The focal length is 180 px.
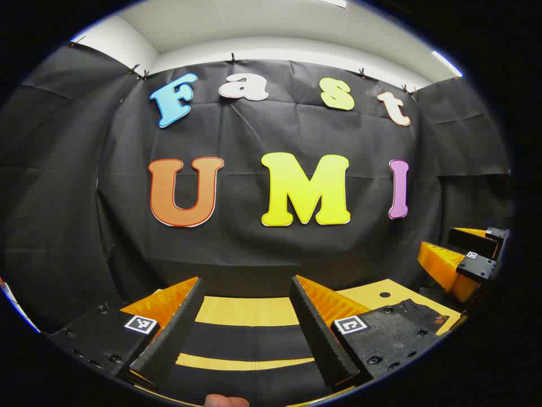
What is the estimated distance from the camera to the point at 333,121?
0.648 metres

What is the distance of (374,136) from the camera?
0.652m

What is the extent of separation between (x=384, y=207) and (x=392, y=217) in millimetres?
67

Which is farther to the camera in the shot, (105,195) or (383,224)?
(383,224)

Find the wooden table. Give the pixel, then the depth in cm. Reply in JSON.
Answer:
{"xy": [247, 311], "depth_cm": 52.0}

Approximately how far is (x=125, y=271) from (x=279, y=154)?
849mm

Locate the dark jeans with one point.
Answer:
(247, 342)

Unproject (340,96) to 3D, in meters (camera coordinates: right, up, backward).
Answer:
(0.331, 0.543, -0.642)

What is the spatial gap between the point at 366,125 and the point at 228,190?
679mm

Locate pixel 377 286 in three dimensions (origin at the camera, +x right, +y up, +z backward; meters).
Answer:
(0.524, -0.436, -0.668)

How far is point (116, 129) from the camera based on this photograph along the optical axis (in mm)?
506

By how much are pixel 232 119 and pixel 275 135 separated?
177 millimetres

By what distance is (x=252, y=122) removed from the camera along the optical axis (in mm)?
604

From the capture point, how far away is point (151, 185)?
0.573 meters

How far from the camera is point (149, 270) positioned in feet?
1.863

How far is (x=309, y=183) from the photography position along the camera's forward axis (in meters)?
0.635

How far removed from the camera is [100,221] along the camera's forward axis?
494 millimetres
